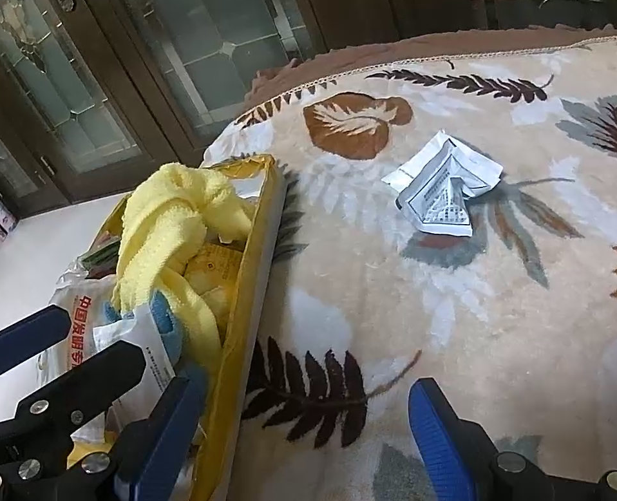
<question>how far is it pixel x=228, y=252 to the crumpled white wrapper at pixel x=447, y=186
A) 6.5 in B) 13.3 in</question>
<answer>A) 6.5 in</answer>
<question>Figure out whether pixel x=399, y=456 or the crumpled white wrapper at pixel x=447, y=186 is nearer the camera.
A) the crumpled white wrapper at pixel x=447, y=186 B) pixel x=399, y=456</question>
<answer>B) pixel x=399, y=456</answer>
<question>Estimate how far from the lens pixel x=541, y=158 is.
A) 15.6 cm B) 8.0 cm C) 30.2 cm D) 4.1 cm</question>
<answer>C) 30.2 cm</answer>
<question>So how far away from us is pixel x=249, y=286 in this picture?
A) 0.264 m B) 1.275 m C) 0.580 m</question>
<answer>A) 0.264 m</answer>
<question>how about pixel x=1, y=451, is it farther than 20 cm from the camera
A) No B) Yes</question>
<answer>A) No</answer>
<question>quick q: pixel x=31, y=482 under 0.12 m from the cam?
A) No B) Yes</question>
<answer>B) Yes</answer>
